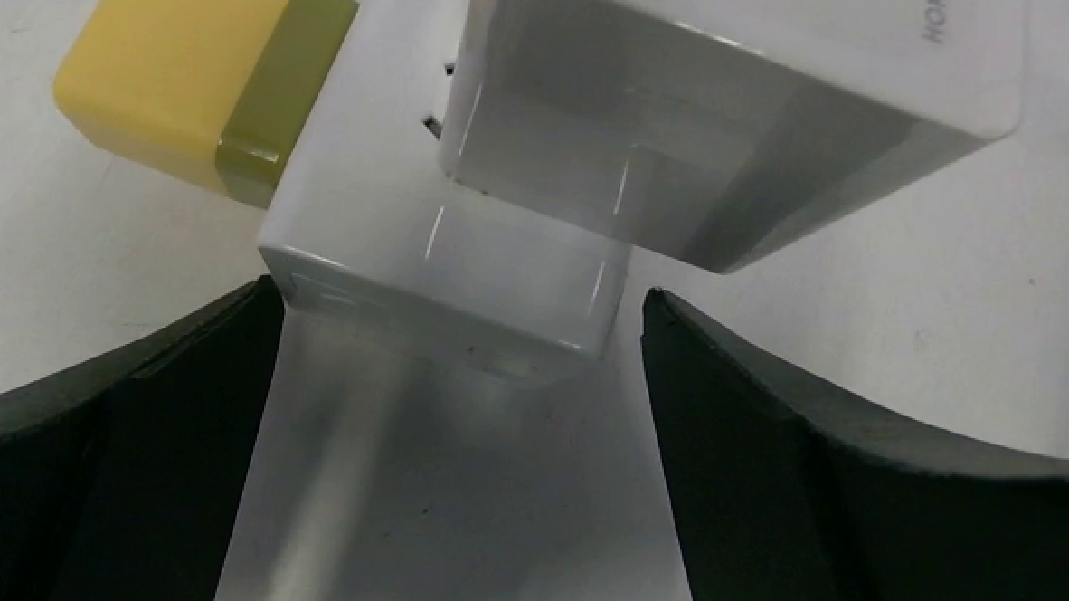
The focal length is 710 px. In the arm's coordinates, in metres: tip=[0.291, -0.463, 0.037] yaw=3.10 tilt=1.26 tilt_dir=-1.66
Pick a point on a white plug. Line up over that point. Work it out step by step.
White plug: at (737, 31)
Spot straight below the gripper: (459, 302)
Gap right in the image ~ 0.015 m
Gap up in the image ~ 0.002 m
Image right, in the arm's axes = (cos(yaw), sin(yaw)) = (cos(3.10), sin(3.10)) = (-0.999, 0.042)
Image up, in the arm's axes = (-sin(yaw), cos(yaw)) = (-0.042, -0.999)
Move = gap right * image right + gap up * image up = 0.015 * (-0.999, 0.042) + 0.002 * (-0.042, -0.999) = (-0.015, -0.001) m
New position = tip + move = (0.291, -0.463) + (-0.015, -0.001) = (0.276, -0.464) m
Distance to move = sqrt((-0.015)**2 + (-0.001)**2) = 0.015 m
Lined up to begin with (within 0.02 m)? 0.015 < 0.02, so yes
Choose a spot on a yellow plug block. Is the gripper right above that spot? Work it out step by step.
Yellow plug block: at (194, 69)
Spot straight below the gripper: (459, 302)
Gap right in the image ~ -0.052 m
Gap up in the image ~ 0.031 m
Image right, in the arm's axes = (cos(yaw), sin(yaw)) = (cos(3.10), sin(3.10)) = (-0.999, 0.042)
Image up, in the arm's axes = (-sin(yaw), cos(yaw)) = (-0.042, -0.999)
Move = gap right * image right + gap up * image up = -0.052 * (-0.999, 0.042) + 0.031 * (-0.042, -0.999) = (0.051, -0.033) m
New position = tip + move = (0.291, -0.463) + (0.051, -0.033) = (0.342, -0.496) m
Distance to move = sqrt(0.051**2 + (-0.033)**2) = 0.061 m
Lined up (within 0.02 m)? 0.061 >= 0.02, so no
